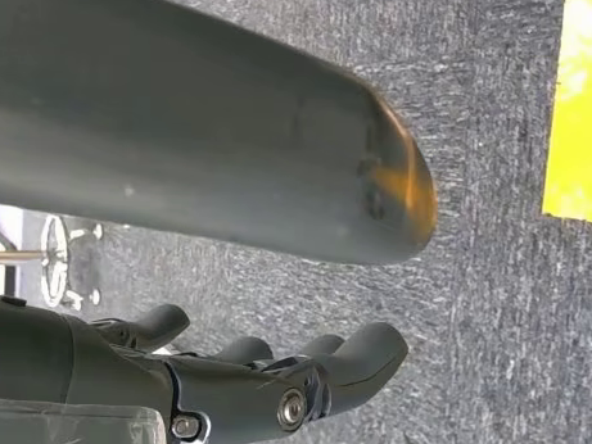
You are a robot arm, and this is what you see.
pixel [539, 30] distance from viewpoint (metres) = 0.583
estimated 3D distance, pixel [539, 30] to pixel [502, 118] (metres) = 0.095
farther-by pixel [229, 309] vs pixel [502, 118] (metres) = 0.438
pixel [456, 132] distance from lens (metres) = 0.663
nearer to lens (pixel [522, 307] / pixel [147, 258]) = pixel [522, 307]
